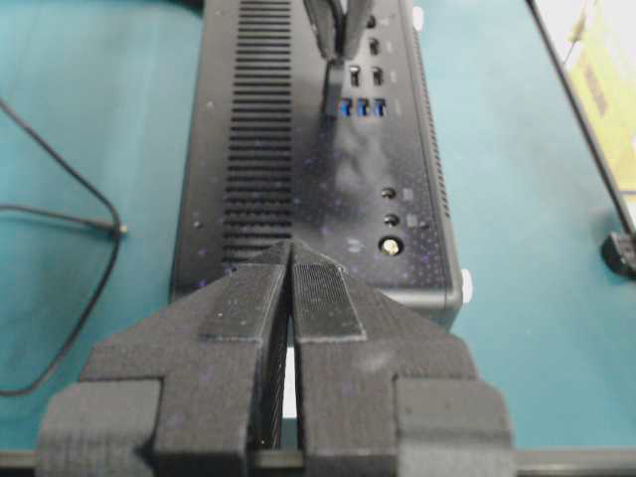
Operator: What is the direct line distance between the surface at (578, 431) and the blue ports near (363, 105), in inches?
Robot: approximately 10.8 in
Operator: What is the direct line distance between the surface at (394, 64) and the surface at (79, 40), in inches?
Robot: approximately 17.2 in
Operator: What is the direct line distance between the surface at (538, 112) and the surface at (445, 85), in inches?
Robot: approximately 3.7 in
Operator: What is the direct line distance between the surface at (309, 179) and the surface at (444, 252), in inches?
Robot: approximately 2.8 in
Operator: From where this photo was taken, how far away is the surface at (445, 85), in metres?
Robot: approximately 0.639 m
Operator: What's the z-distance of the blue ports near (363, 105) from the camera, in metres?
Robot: approximately 0.328 m
